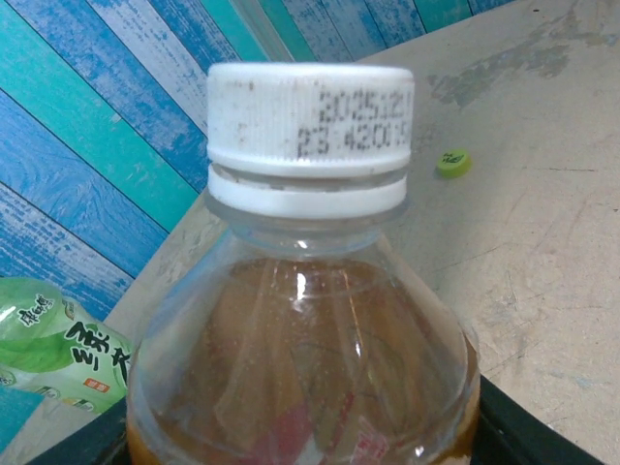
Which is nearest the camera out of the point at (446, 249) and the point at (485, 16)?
The point at (446, 249), it seems.
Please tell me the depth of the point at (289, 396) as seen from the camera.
61 mm.
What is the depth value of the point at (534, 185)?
Close to 299 mm.
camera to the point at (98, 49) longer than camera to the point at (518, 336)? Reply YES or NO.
YES
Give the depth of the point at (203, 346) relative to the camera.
About 67 mm.
